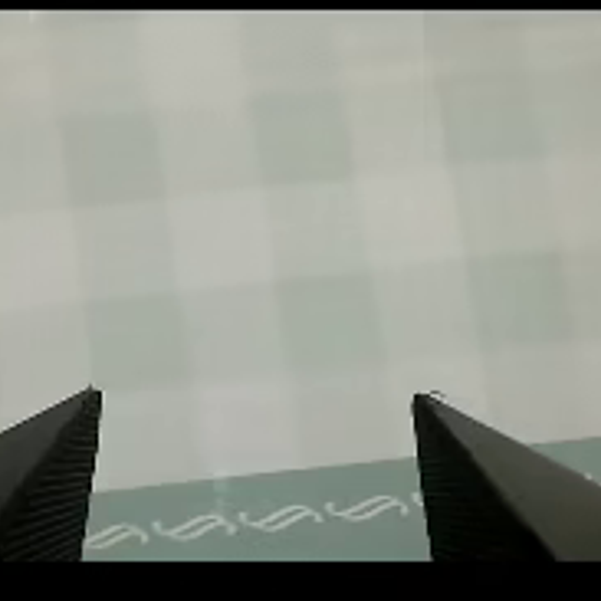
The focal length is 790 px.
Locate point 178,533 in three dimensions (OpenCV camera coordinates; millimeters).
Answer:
(-48, 92, 310)

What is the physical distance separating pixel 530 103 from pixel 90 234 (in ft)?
0.612

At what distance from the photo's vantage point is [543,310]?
32.2 centimetres

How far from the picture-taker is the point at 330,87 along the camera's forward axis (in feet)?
1.058

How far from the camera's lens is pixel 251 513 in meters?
0.312

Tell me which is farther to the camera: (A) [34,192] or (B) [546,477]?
(A) [34,192]

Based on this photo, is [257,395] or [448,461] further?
[257,395]

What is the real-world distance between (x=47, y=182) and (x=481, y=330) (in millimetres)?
185

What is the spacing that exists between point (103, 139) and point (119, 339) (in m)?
0.082

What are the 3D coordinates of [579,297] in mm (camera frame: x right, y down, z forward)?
(112, -1, 323)

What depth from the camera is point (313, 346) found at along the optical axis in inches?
12.44

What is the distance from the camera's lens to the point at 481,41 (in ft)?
1.072

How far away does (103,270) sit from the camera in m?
0.314

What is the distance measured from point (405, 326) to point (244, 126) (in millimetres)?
104

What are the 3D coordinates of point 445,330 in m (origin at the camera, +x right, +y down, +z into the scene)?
(0.058, 0.012, 0.319)

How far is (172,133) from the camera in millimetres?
318

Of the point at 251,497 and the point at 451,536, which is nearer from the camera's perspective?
the point at 451,536

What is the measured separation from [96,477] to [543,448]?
0.178 metres

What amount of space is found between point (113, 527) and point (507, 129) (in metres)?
0.225

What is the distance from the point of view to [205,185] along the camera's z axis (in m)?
0.318

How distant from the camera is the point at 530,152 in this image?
0.325 m
